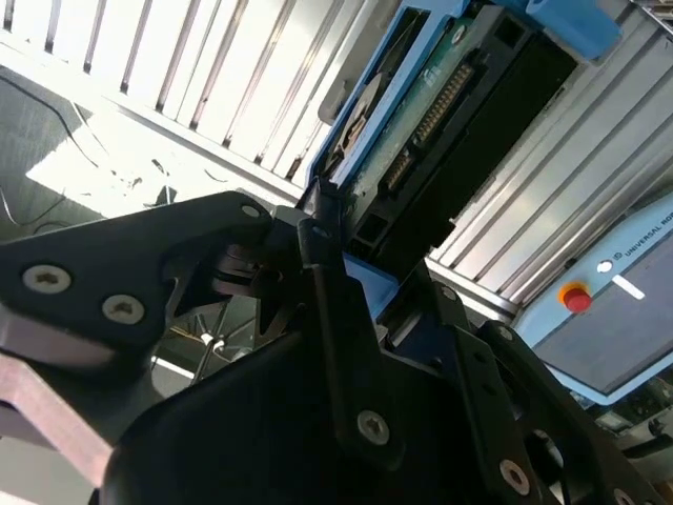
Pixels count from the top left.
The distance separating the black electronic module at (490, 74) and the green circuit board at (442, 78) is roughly 1.4 centimetres.
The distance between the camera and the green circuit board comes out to 11.5 centimetres.
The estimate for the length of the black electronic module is 7.6 centimetres.
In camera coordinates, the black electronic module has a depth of 10.6 centimetres.
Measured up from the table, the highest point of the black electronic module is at 35.0 centimetres.
